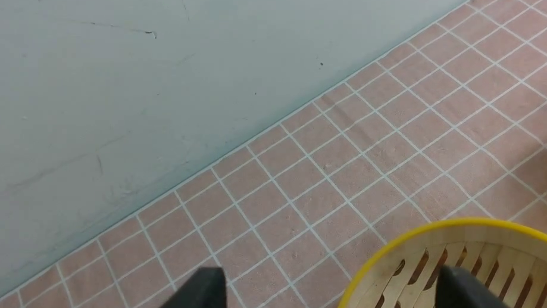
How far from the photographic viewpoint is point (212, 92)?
56.0 cm

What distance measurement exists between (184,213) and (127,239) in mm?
65

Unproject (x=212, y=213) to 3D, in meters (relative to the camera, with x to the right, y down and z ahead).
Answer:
(-0.065, 0.064, 0.584)

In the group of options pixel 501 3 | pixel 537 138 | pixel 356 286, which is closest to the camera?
pixel 356 286

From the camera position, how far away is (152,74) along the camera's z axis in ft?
1.640

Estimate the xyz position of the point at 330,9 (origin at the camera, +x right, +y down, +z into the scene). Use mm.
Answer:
(61, -154, 577)

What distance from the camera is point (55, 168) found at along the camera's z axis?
502 millimetres

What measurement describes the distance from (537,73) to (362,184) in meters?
0.241

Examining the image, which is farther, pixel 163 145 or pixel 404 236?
pixel 163 145

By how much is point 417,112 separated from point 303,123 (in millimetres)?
131

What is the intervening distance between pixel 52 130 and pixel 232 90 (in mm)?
182

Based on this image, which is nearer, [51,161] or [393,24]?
[51,161]

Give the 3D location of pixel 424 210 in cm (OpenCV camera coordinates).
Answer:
(15.0, 5.6, 52.6)

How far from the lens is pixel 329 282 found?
19.79 inches

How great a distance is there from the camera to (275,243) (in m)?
0.544

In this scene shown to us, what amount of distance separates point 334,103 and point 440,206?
7.31 inches

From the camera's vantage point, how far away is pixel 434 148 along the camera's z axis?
22.29 inches

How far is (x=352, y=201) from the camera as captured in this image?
55.1 cm

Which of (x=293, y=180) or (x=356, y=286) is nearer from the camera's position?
(x=356, y=286)

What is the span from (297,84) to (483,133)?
0.695 ft

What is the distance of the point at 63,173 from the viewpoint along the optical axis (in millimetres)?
511

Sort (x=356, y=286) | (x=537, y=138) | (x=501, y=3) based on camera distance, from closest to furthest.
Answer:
(x=356, y=286)
(x=537, y=138)
(x=501, y=3)

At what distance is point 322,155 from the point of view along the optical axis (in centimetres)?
59.7
